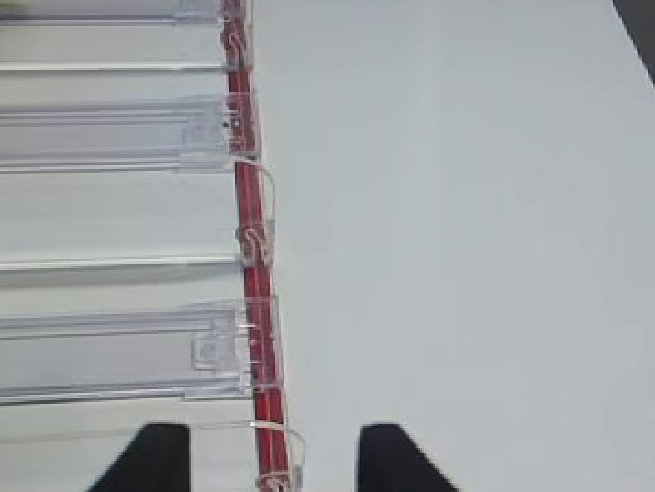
**How far is the spot at pixel <92, 61> from me, looking through this camera?
Options: 2 inches | 17 inches | 4 inches | 8 inches**
17 inches

**What distance is the spot at pixel <112, 98> from the camera at?
Options: 16 inches | 29 inches**
16 inches

**The spot at pixel <408, 480> is how far from the camera?
Options: 4 inches | 2 inches**
4 inches

